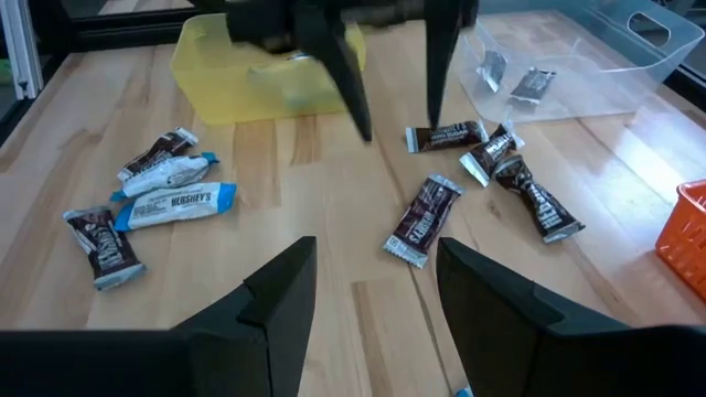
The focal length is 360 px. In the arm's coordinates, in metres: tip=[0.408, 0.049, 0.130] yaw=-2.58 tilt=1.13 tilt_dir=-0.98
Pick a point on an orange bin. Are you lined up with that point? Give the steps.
Orange bin: pixel (680, 246)
Where the gripper would land if lowered straight down: (380, 392)
Gap right in the picture: about 0.208 m
Gap up in the picture: about 0.082 m
Picture right, in the arm's axes = (cos(yaw), sin(yaw)) = (cos(-2.58), sin(-2.58)) = (-0.846, -0.533)
Picture up, in the arm's axes = (-sin(yaw), cos(yaw)) = (0.533, -0.846)
Move = gap right * picture right + gap up * picture up = 0.208 * (-0.846, -0.533) + 0.082 * (0.533, -0.846) = (-0.132, -0.180) m
Target = tip + move = (0.408, 0.049) + (-0.132, -0.180) = (0.276, -0.131) m
Distance to move = sqrt((-0.132)^2 + (-0.180)^2) = 0.223 m
Lined up (within 0.02 m)? 0.223 >= 0.02, so no
